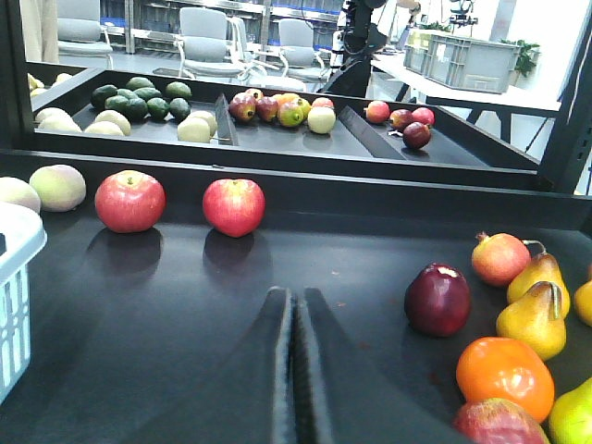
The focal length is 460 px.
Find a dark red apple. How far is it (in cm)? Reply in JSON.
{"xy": [438, 295], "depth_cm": 53.5}
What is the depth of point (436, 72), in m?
2.36
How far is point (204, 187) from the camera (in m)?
0.81
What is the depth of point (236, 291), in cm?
60.2
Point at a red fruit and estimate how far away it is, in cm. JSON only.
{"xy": [500, 256], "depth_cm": 66.0}
